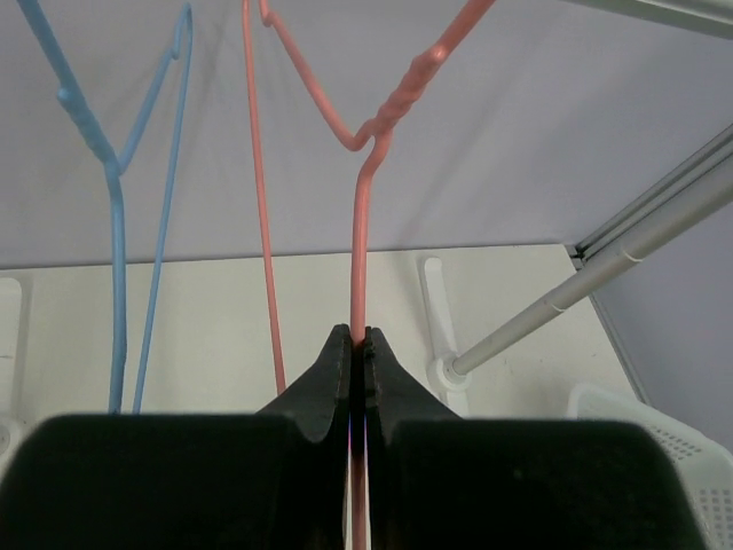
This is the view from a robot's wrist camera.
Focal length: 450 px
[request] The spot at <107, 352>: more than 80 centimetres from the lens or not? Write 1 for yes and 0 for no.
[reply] 0
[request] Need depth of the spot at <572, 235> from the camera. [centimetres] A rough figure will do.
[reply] About 84 centimetres
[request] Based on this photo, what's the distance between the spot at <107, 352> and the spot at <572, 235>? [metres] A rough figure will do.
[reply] About 0.78 metres
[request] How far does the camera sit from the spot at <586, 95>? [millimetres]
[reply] About 493 millimetres
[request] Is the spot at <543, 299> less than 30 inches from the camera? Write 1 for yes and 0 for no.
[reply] 1
